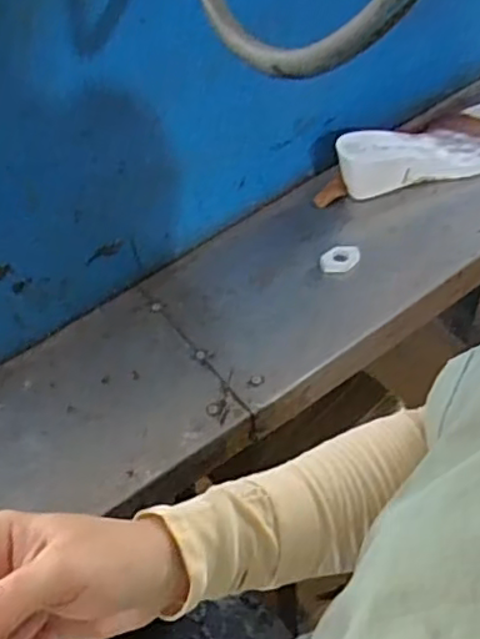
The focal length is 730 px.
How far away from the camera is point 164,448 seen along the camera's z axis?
68.1cm

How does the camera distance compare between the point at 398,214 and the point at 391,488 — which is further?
the point at 398,214

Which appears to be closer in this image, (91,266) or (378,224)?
(91,266)

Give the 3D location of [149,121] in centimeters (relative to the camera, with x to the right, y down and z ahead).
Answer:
(-8.3, -17.9, 69.8)

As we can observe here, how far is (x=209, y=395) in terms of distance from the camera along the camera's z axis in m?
0.712

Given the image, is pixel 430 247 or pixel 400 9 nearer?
pixel 400 9

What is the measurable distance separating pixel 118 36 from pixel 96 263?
216 millimetres

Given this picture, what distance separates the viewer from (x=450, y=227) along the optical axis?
0.823m

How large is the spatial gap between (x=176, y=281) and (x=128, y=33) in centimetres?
26.0

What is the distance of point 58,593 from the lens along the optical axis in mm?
288

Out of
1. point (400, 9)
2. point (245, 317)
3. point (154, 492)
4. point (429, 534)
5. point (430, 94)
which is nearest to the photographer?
point (429, 534)

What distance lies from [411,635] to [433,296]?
0.554 metres

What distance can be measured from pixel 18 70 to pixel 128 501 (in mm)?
365

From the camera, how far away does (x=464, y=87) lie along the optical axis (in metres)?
0.967

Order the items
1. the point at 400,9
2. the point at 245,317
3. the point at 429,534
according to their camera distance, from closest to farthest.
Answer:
the point at 429,534, the point at 400,9, the point at 245,317

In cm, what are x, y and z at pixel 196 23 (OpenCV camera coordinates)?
(-3.7, -25.2, 66.2)

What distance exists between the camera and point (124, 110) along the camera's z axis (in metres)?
0.670

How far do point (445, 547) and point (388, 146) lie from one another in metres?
0.614

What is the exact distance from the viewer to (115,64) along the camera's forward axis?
2.078 ft

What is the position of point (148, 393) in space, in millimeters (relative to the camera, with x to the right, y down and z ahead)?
(-90, 74, 718)

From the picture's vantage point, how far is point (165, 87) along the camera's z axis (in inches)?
27.04

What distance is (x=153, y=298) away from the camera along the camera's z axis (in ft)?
2.578
